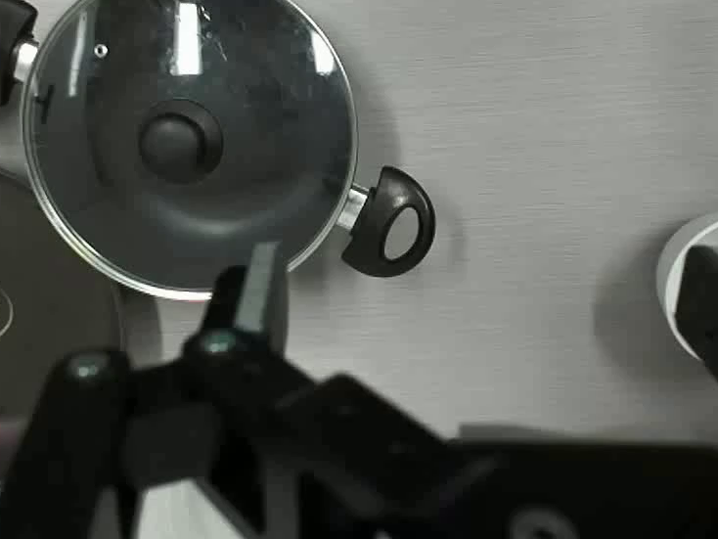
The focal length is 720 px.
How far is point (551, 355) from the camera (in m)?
0.656
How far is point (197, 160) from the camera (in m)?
0.473
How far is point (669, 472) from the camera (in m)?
0.090
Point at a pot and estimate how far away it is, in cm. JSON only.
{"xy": [186, 107], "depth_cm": 47.8}
